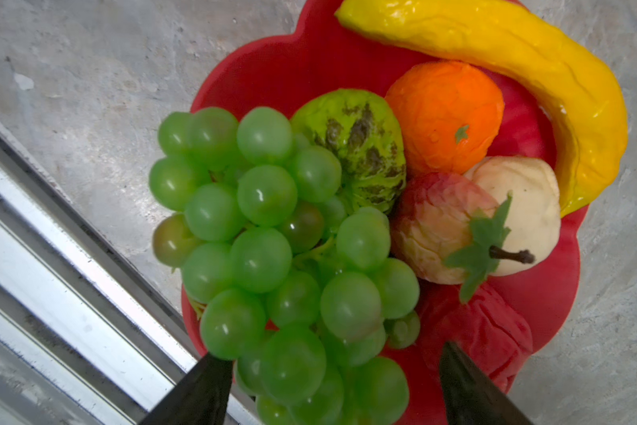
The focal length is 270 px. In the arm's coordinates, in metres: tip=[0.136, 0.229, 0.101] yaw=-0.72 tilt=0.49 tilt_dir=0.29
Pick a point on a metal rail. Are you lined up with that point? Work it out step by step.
Metal rail: pixel (47, 236)
Where the gripper would land: (300, 269)
Offset right in the image ≈ -0.138 m
Offset up in the image ≈ 0.029 m
Image right, in the arm's axes = (cos(yaw), sin(yaw)) = (cos(-0.72), sin(-0.72)) = (0.752, -0.659)
Image up, in the arm's axes = (-sin(yaw), cos(yaw)) = (0.659, 0.752)
Move = offset right × image right + offset up × image up = -0.138 × (0.752, -0.659) + 0.029 × (0.659, 0.752) = (-0.085, 0.113) m
Target = tip + move = (0.136, 0.229) + (-0.085, 0.113) = (0.051, 0.342) m
Length of the move = √((-0.085)² + 0.113²) = 0.141 m
Lined up (within 0.02 m)? 0.141 ≥ 0.02, so no
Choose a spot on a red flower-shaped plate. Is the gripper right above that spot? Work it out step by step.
Red flower-shaped plate: pixel (295, 67)
Where the gripper would land: (300, 269)
Offset right in the image ≈ -0.008 m
Offset up in the image ≈ 0.110 m
Image right, in the arm's axes = (cos(yaw), sin(yaw)) = (cos(-0.72), sin(-0.72)) = (0.752, -0.659)
Image up, in the arm's axes = (-sin(yaw), cos(yaw)) = (0.659, 0.752)
Move = offset right × image right + offset up × image up = -0.008 × (0.752, -0.659) + 0.110 × (0.659, 0.752) = (0.066, 0.088) m
Target = tip + move = (0.136, 0.229) + (0.066, 0.088) = (0.202, 0.317) m
Length of the move = √(0.066² + 0.088²) = 0.110 m
Lined up (within 0.02 m)? 0.110 ≥ 0.02, so no
